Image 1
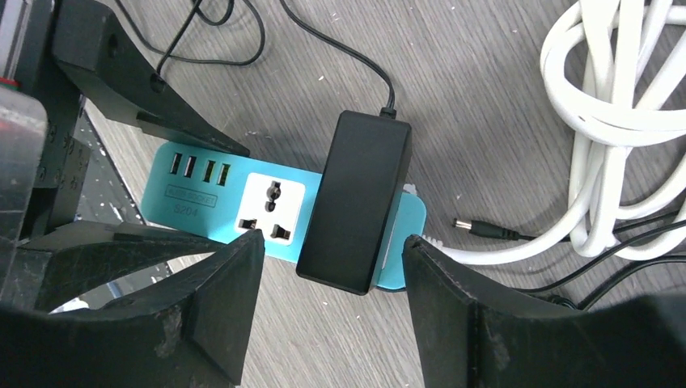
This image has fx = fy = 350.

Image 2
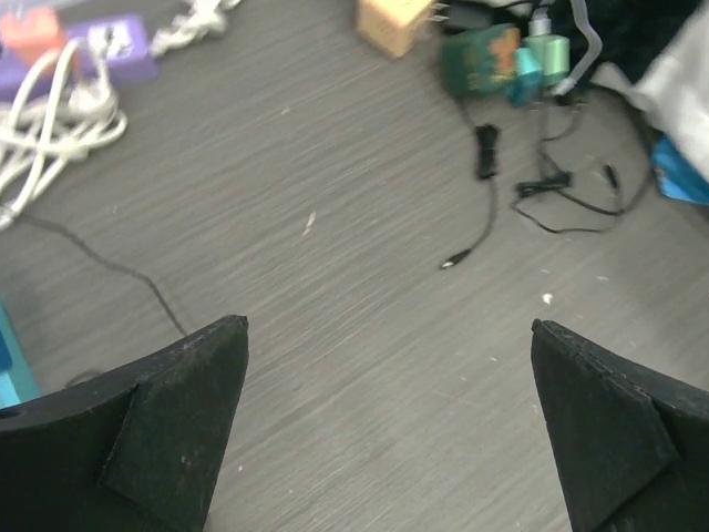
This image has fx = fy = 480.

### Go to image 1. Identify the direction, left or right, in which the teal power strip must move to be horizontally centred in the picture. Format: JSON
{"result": "right"}

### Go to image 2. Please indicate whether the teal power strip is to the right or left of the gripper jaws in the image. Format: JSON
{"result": "left"}

